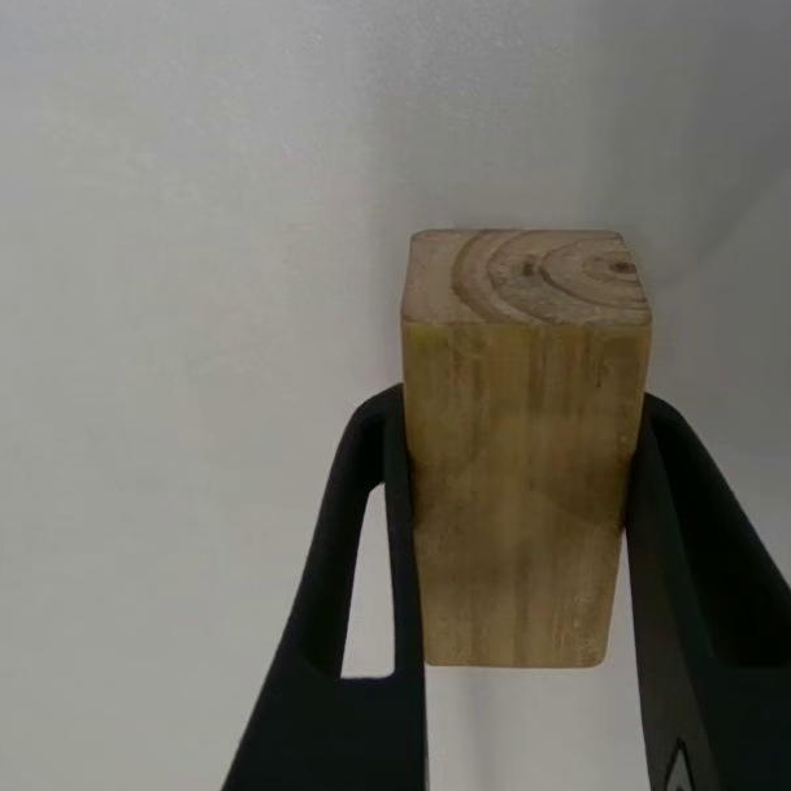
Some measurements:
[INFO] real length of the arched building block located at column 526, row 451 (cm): 6.5
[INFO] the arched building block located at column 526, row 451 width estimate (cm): 2.8
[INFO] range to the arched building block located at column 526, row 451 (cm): 10.7
